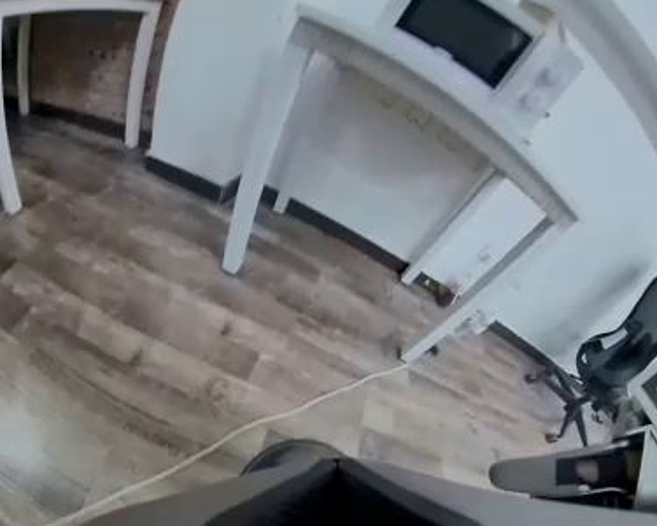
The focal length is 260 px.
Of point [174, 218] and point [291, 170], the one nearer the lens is point [174, 218].
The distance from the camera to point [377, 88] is 39.3 inches.
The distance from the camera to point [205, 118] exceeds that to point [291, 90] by 16.3 inches.
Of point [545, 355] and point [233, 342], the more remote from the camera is point [545, 355].
